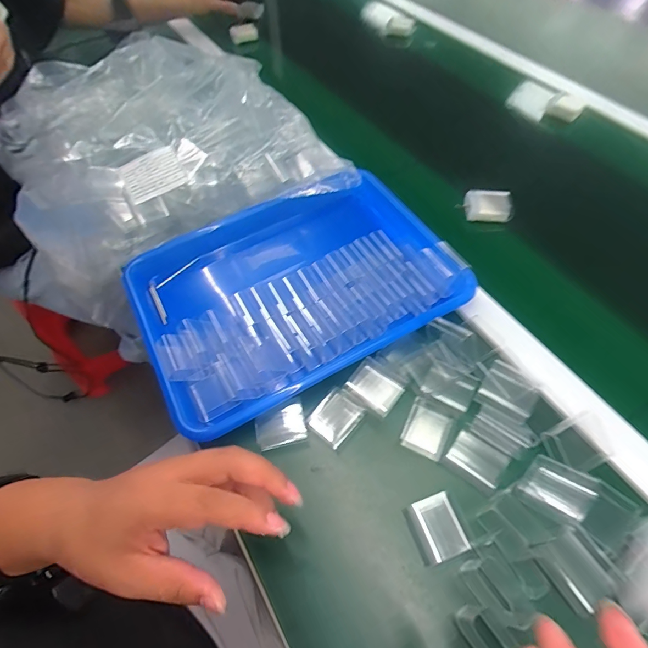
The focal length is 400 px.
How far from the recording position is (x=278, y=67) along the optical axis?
5.143 ft

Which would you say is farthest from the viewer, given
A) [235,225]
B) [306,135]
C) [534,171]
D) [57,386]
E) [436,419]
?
[57,386]

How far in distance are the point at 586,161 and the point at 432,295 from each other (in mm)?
437

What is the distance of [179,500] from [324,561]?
0.140 meters

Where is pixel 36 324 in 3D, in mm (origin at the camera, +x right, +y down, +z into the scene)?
(-698, 2, 972)

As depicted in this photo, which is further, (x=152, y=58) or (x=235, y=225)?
(x=152, y=58)

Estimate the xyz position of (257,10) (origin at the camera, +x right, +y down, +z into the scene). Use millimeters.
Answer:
(-142, -671, 857)

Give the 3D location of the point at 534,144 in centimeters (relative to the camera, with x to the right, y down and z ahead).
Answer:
(34.9, -29.7, 66.4)

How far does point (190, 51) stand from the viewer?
0.615 metres

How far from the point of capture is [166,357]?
39.5cm

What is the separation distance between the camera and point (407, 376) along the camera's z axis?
38.6cm

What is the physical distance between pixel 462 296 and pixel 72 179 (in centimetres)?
46.3

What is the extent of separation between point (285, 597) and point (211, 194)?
433 millimetres

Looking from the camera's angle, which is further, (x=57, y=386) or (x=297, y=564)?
(x=57, y=386)

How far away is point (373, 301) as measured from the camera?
0.446m

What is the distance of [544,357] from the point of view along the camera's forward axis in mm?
391

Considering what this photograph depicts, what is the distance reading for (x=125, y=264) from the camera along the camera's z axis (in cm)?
47.5

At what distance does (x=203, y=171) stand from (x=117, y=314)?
0.235m

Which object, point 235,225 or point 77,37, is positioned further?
point 77,37

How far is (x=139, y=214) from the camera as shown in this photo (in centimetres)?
47.2

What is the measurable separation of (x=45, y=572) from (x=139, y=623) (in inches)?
3.49

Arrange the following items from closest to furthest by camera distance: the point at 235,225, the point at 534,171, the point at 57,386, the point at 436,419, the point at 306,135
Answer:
1. the point at 436,419
2. the point at 235,225
3. the point at 306,135
4. the point at 534,171
5. the point at 57,386

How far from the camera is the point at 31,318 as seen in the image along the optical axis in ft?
3.146
